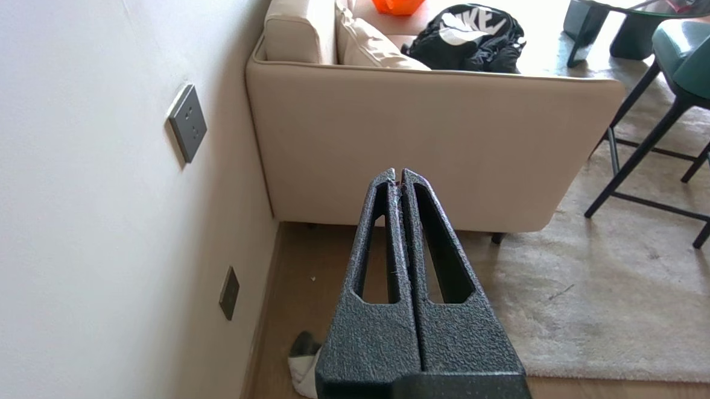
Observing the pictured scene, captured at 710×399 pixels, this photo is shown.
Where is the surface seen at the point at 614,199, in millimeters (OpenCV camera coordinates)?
(1027, 1, 1521)

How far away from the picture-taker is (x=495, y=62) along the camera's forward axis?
47.76 inches

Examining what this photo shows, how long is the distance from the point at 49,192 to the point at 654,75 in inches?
65.79

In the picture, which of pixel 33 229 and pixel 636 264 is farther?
pixel 636 264

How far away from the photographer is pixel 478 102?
34.55 inches

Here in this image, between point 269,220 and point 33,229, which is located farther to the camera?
point 269,220

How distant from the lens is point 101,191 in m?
0.400

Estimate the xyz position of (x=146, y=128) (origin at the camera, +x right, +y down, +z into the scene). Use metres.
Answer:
(-0.250, -0.085, 0.476)

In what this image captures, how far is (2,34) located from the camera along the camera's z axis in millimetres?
284

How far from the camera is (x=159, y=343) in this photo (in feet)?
1.755

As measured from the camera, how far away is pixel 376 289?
1242 millimetres

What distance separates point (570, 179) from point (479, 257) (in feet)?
1.354

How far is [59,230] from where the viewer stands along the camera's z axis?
0.346 m

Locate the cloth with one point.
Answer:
[303, 361]

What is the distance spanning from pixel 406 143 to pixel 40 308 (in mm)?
784

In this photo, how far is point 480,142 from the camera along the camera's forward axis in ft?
3.148

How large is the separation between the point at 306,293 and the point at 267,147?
48.9cm

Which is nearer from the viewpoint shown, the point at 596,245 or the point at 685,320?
the point at 685,320
